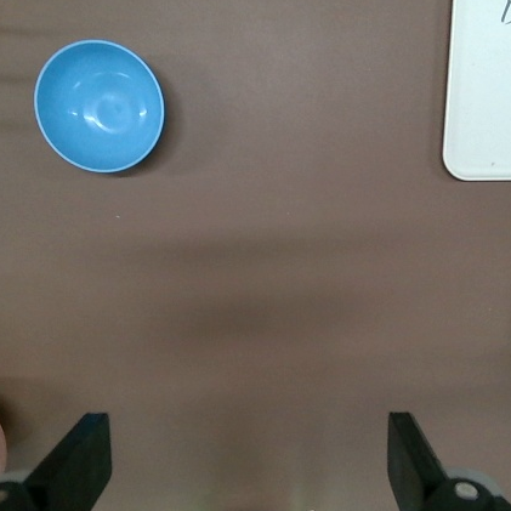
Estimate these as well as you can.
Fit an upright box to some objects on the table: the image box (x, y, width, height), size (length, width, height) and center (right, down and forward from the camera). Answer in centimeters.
- blue bowl: [34, 40, 130, 132]; [13.1, 12.9, 4.7]; [-16.5, -16.1, 52.0] cm

